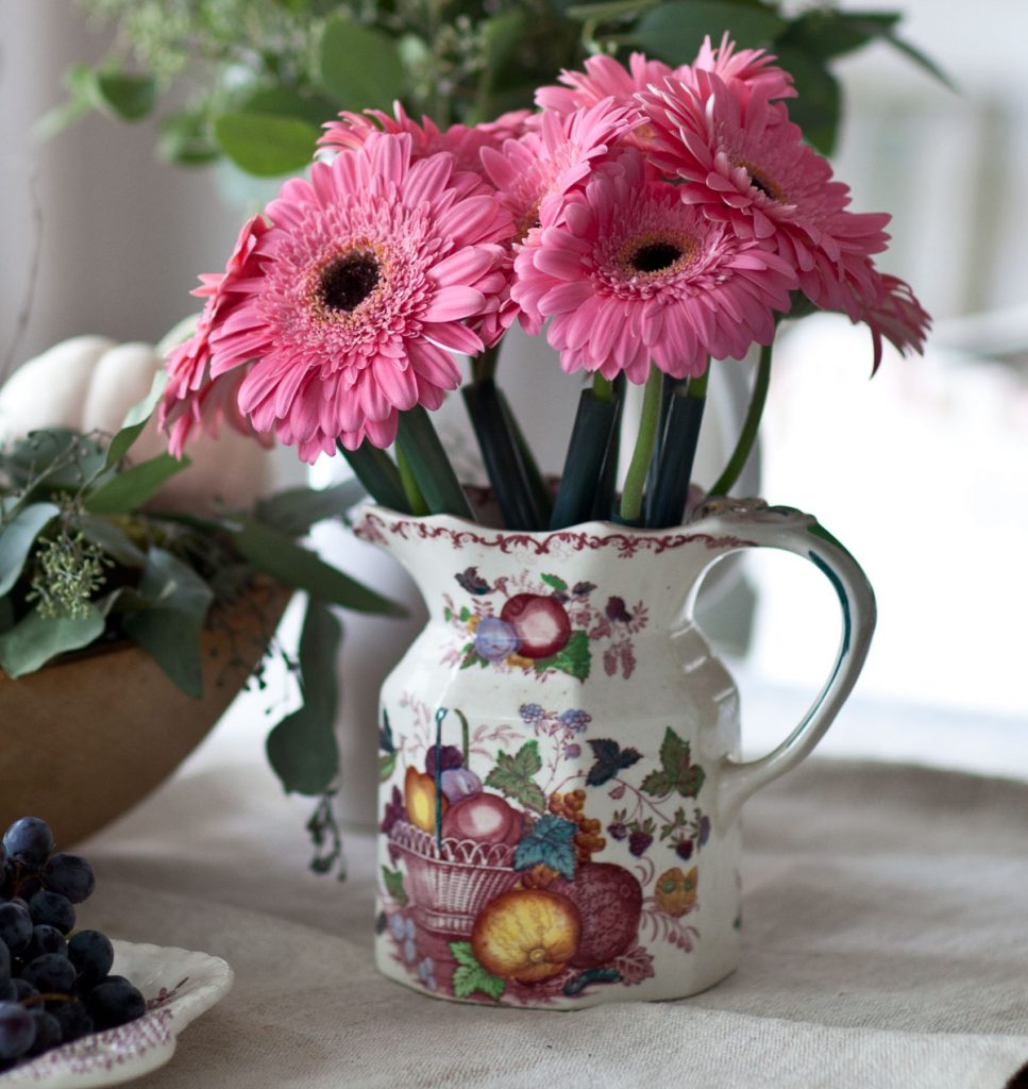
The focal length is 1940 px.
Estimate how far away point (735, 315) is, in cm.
56.6
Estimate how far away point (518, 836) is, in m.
0.64
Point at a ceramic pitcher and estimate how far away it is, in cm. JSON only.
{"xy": [577, 757], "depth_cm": 63.4}
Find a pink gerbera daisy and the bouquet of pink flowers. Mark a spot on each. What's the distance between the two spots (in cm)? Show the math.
Pink gerbera daisy: pixel (365, 297), depth: about 60.4 cm
Bouquet of pink flowers: pixel (542, 251), depth: about 57.4 cm
Offset across the image: about 5.6 cm
Depth offset = 60.4 - 57.4 = 3.0 cm
Straight-line distance = sqrt(offset across the image^2 + depth offset^2) = sqrt(5.6^2 + 3.0^2) = 6.4 cm
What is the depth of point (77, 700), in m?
0.69
